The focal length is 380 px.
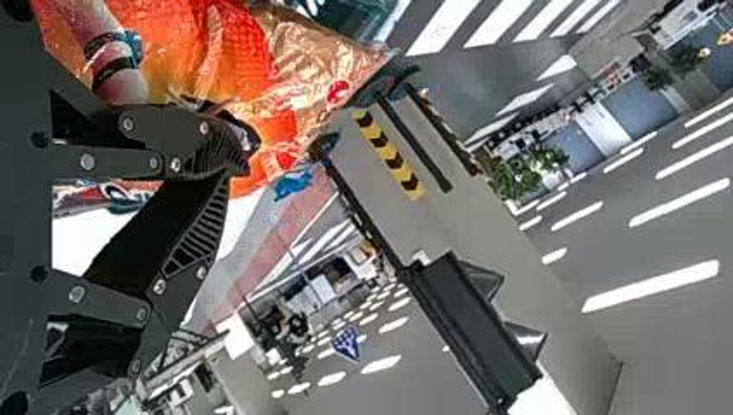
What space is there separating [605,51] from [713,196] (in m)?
2.413

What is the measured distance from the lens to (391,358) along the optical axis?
738.5cm

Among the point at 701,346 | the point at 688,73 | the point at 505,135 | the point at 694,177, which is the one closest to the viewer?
the point at 701,346

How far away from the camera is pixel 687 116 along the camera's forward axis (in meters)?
10.701

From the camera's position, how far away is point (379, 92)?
102.04 inches

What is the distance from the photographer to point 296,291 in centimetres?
1193.5

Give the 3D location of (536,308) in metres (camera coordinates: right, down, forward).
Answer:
(1.217, 0.737, 2.672)

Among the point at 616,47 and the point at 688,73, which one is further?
the point at 688,73

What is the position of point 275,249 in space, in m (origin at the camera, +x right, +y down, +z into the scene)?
(-1.346, 0.652, 5.555)

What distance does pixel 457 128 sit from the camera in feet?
18.796

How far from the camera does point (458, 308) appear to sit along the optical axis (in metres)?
1.807

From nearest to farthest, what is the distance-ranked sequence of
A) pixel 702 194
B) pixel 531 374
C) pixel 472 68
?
pixel 531 374 → pixel 472 68 → pixel 702 194

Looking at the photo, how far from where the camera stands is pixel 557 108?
11.682 metres

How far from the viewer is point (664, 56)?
10.618m

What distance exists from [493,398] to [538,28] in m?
3.471

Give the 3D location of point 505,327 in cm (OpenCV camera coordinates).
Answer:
(65.0, 57.1, 174.7)

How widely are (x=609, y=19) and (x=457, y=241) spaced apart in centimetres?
460.9

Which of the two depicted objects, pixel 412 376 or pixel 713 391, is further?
pixel 412 376

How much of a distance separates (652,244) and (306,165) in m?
4.213

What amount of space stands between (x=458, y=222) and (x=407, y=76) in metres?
1.130

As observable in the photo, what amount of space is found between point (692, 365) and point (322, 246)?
6.320m

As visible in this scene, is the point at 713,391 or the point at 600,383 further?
the point at 600,383

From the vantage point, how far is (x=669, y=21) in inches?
260.85
